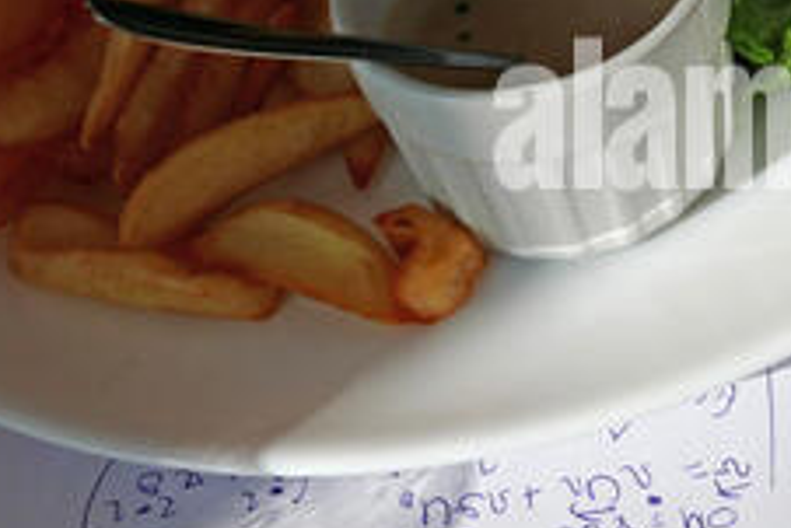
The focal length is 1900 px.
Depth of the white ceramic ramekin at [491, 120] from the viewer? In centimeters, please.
31.6 cm
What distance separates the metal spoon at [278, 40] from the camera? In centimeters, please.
31.9 cm
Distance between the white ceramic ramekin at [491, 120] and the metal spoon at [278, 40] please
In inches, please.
1.5 in
